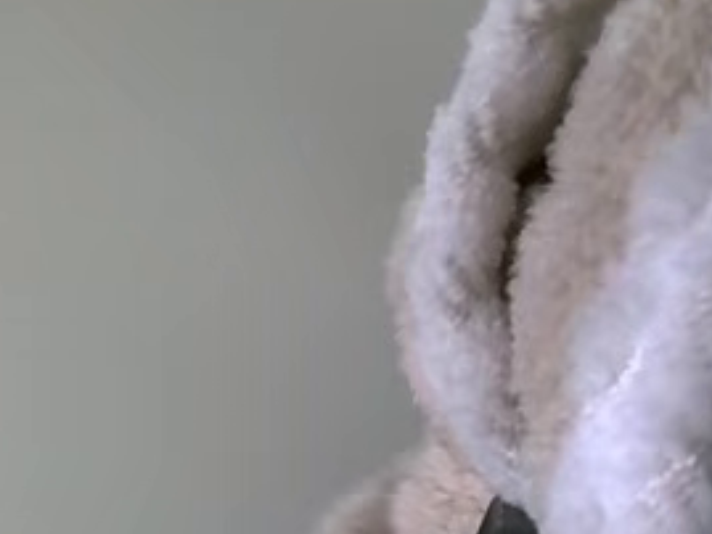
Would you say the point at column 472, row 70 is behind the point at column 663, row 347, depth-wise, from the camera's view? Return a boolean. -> True
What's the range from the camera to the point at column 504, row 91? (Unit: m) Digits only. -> 0.076
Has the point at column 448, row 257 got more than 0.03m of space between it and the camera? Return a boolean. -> True
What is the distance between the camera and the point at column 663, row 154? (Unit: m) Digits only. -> 0.065
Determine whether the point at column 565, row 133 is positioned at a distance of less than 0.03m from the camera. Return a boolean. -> False
